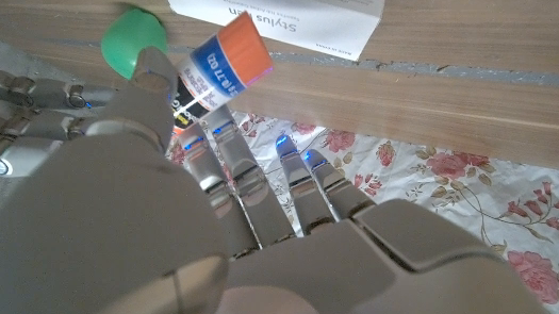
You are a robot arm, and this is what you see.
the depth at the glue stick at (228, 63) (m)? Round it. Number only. 0.11
